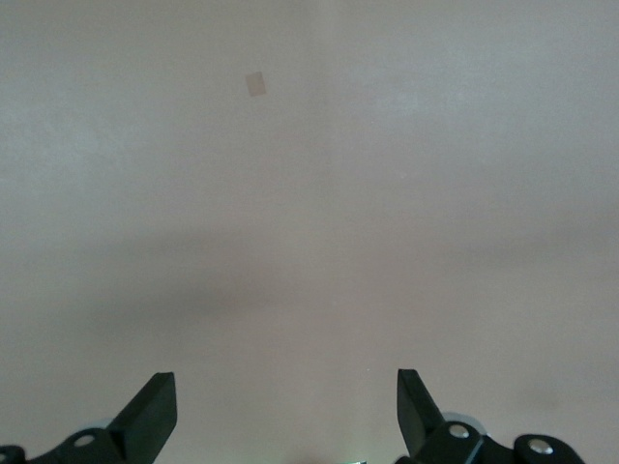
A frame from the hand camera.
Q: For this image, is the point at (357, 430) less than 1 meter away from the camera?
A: yep
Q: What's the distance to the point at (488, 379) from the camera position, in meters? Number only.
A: 0.626
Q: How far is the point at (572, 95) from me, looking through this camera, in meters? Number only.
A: 0.526
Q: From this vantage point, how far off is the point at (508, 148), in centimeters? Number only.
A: 54.0
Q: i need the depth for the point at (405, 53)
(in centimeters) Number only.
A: 50.8
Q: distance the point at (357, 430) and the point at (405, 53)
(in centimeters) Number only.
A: 60.2
